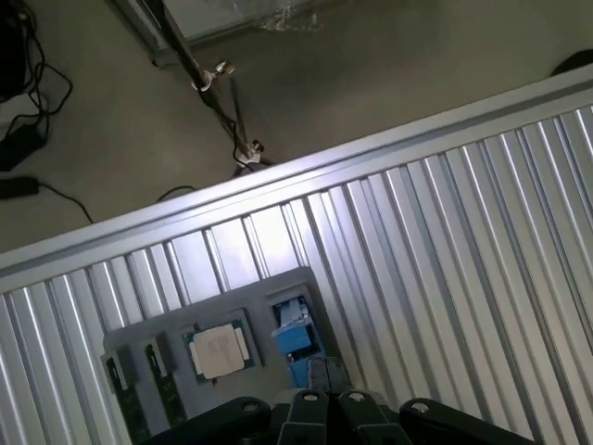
Looking through the camera, the point at [44, 324] is about 34.4 centimeters away.
Looking through the camera, the point at [366, 247] is about 35.0 centimeters away.
Looking through the camera, the disk at [294, 336] is about 18.6 centimeters away.
Looking through the camera, the point at [136, 173] is about 119.8 centimeters away.
Looking through the camera, the point at [203, 170] is about 120.1 centimeters away.
